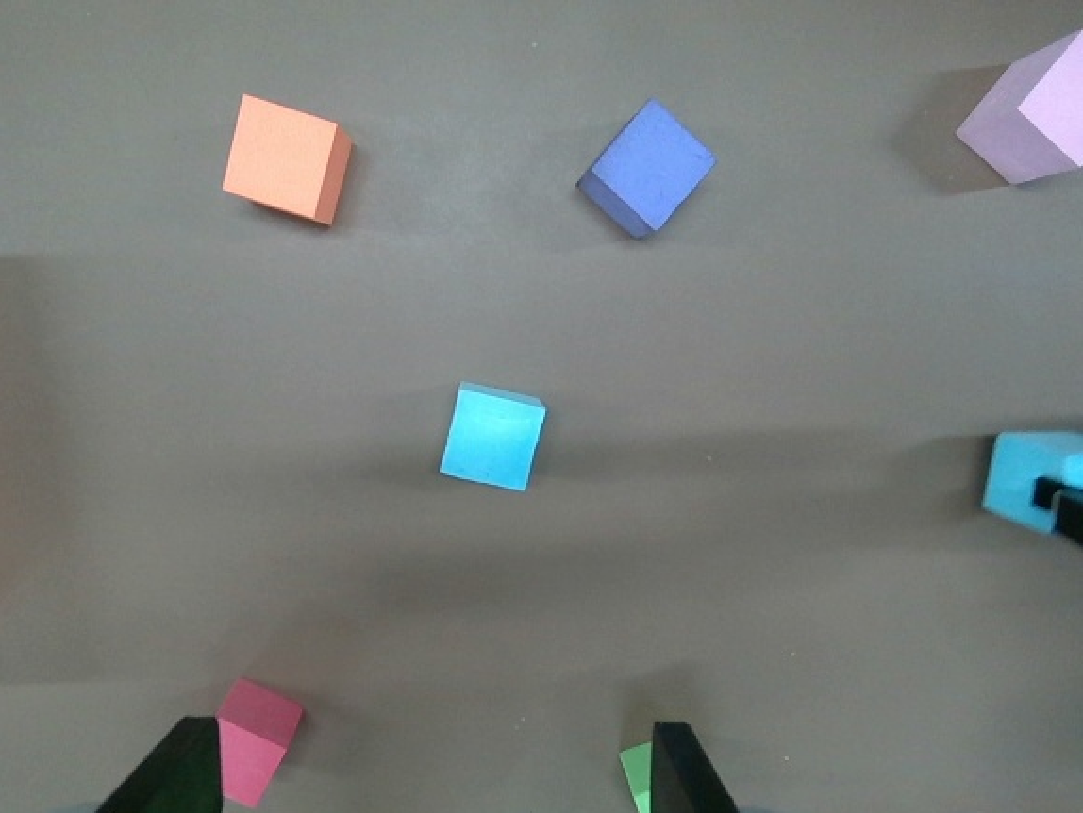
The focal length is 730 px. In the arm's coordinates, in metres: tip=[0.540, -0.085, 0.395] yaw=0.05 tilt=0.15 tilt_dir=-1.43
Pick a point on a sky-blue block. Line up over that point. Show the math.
Sky-blue block: pixel (499, 423)
Where the gripper would land: (462, 432)
Error right in the image ≈ 0.025 m
Error up in the image ≈ 0.006 m
Image right, in the arm's axes = (cos(yaw), sin(yaw)) = (cos(0.05), sin(0.05)) = (0.999, 0.050)
Image up, in the arm's axes = (-sin(yaw), cos(yaw)) = (-0.050, 0.999)
Move = error right × image right + error up × image up = 0.025 × (0.999, 0.050) + 0.006 × (-0.050, 0.999) = (0.025, 0.007) m
New position = tip + move = (0.540, -0.085) + (0.025, 0.007) = (0.565, -0.078) m
Distance to move = √(0.025² + 0.007²) = 0.026 m
Lined up before the move (within 0.02 m)? 0.026 ≥ 0.02, so no
